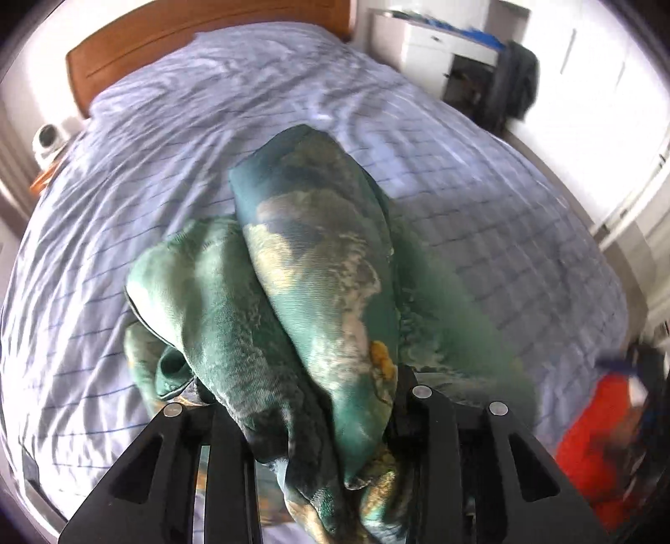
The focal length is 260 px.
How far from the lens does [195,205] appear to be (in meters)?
0.378

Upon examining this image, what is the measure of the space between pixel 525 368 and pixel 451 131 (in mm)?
576

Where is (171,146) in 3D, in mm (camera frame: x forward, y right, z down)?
(499, -406, -332)

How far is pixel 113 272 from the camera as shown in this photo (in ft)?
1.007

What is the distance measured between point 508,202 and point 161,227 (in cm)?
63.9

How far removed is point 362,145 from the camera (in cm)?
48.4

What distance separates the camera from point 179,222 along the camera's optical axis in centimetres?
35.4

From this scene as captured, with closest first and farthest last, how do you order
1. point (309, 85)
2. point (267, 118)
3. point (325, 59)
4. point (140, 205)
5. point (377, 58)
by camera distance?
point (140, 205)
point (267, 118)
point (309, 85)
point (325, 59)
point (377, 58)

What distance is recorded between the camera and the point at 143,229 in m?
0.354

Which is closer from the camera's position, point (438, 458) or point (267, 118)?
point (438, 458)

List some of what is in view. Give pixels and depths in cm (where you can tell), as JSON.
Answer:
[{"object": "wooden headboard", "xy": [176, 37]}, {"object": "large green garment", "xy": [318, 293]}, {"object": "dark chair", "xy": [513, 84]}, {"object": "bed", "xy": [481, 201], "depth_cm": 39.4}, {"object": "white desk", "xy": [435, 42]}]

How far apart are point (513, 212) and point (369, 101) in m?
0.500

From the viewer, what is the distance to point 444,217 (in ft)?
1.194

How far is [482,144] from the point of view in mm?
517

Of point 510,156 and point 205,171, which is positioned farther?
point 510,156

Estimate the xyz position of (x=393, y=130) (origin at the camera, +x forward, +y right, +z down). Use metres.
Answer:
(0.522, 0.143, -0.342)

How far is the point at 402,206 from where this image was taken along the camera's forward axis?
37.7 centimetres

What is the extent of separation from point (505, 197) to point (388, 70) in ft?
2.818
